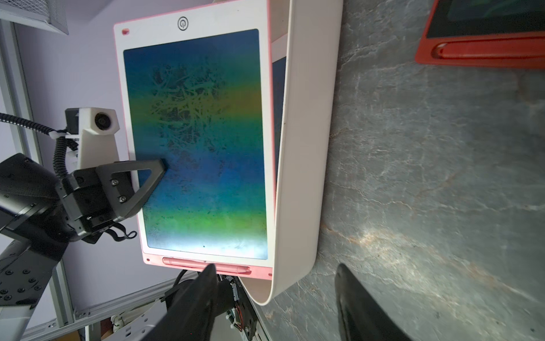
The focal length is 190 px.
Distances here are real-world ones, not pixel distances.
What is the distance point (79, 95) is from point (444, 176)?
65.6 centimetres

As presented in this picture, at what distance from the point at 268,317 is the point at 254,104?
0.366 meters

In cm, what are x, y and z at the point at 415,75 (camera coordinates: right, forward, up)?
(11.2, 14.9, 6.9)

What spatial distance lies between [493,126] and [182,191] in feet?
0.884

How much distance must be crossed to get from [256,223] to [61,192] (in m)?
0.216

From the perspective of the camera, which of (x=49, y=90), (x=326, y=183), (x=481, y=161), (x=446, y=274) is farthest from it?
(x=49, y=90)

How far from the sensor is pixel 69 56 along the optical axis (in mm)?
407

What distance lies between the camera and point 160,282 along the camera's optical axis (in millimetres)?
716

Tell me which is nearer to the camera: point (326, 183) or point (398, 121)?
point (398, 121)

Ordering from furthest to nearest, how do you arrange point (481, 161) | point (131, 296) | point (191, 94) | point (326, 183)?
point (131, 296) → point (326, 183) → point (191, 94) → point (481, 161)

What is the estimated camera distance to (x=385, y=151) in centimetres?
17.2

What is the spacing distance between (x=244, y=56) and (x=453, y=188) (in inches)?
7.86

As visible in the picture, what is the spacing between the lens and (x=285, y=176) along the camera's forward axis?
6.98 inches

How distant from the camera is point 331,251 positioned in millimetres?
231

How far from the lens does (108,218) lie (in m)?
0.230

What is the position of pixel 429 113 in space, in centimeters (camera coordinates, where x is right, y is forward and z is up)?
(11.8, 14.4, 4.0)

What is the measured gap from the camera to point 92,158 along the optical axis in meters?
0.235

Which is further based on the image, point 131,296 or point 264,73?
point 131,296

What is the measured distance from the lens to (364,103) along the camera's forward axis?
0.605 ft

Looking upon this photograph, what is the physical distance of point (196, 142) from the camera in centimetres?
21.4

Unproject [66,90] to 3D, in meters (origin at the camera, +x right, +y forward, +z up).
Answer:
(-0.453, 0.423, 0.164)

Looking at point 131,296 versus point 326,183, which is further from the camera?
point 131,296

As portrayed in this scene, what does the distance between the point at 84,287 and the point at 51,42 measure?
24.01 inches
